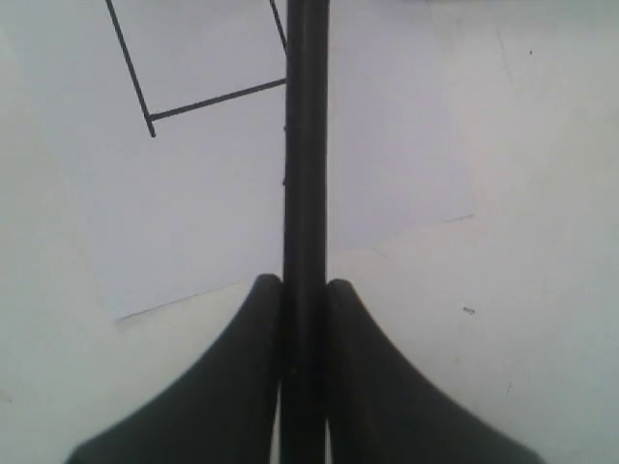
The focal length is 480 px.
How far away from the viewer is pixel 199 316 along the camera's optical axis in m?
0.275

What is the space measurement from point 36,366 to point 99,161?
123 mm

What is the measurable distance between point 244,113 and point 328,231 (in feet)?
0.267

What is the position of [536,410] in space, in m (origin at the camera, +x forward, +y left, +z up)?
(0.286, -0.135, -0.119)

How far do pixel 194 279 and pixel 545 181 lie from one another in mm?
208

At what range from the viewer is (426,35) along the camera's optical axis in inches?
10.43

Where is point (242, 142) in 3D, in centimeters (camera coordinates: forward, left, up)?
(26.6, 3.7, 3.8)

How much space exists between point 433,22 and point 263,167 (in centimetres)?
12.3

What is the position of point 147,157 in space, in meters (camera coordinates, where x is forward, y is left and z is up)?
(0.266, 0.089, 0.029)

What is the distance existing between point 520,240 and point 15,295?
0.289 metres

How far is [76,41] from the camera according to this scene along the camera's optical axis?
0.259m

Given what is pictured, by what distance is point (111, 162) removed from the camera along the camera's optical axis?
10.45 inches

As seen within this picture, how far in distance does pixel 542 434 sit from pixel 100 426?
0.260m

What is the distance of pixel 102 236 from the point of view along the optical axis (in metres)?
0.269

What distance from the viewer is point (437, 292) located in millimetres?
278

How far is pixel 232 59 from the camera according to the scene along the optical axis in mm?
262

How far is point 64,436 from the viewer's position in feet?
0.912

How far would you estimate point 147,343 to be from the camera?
0.275 meters
